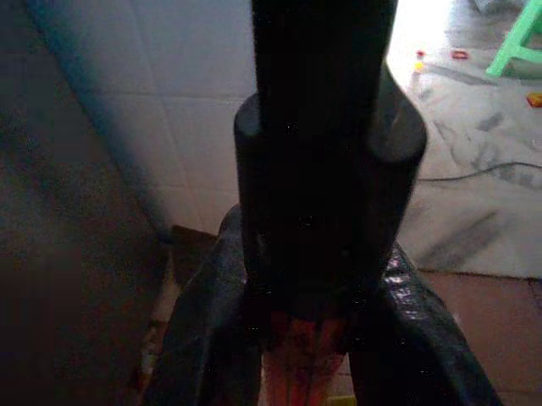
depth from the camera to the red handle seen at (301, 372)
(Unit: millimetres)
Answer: 82 millimetres
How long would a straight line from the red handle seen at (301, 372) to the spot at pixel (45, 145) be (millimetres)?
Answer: 487 millimetres
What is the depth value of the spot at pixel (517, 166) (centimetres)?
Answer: 109.8 centimetres
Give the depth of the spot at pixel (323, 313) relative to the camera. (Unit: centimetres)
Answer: 6.3 centimetres
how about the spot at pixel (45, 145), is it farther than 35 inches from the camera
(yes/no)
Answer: no
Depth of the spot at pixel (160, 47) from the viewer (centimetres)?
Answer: 50.6 centimetres
